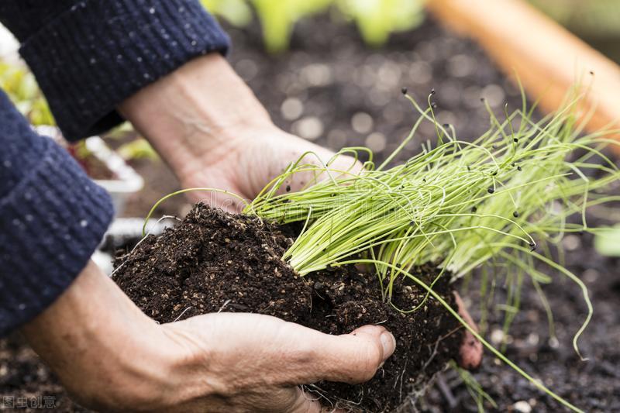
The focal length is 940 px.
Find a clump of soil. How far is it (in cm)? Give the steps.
Position in the image: (275, 290)
Opposite edges: (138, 246), (456, 355)
Size in pixels = √((456 - 138)² + (355 - 246)²) = 336 px
True size ≈ 17.5 cm
Distance = focal length · true size / size in pixels = 940 · 17.5 / 336 = 49.0 cm
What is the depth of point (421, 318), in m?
0.503
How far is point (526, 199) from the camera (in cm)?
55.5
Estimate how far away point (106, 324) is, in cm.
41.7
